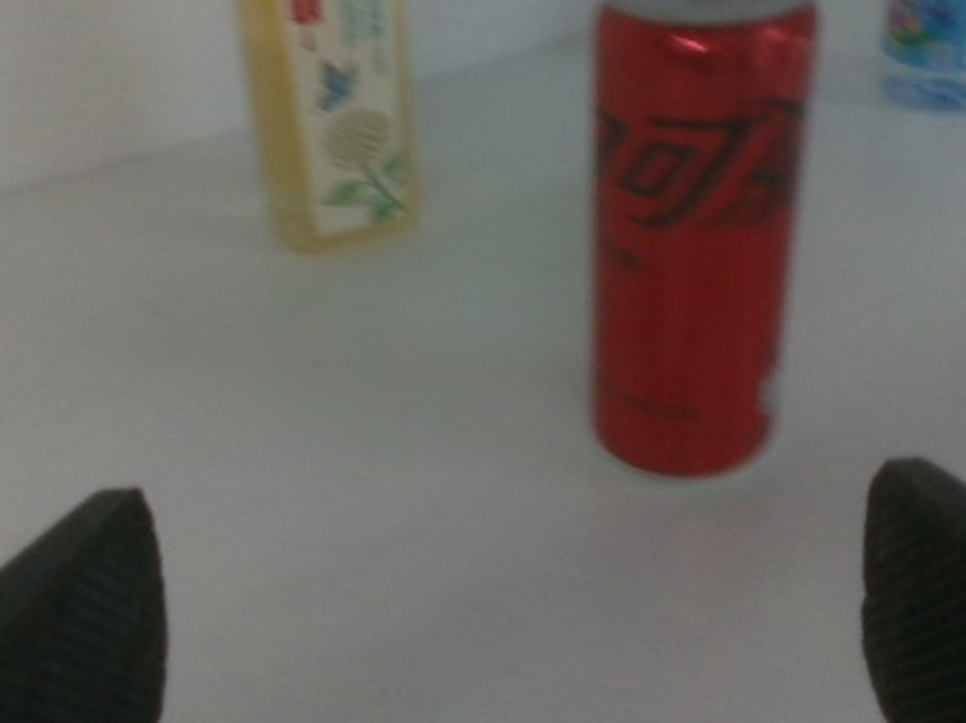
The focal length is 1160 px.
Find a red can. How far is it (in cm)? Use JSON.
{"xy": [706, 21], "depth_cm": 27.1}
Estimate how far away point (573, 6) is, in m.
0.689
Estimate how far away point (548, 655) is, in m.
0.302
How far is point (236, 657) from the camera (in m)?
0.308
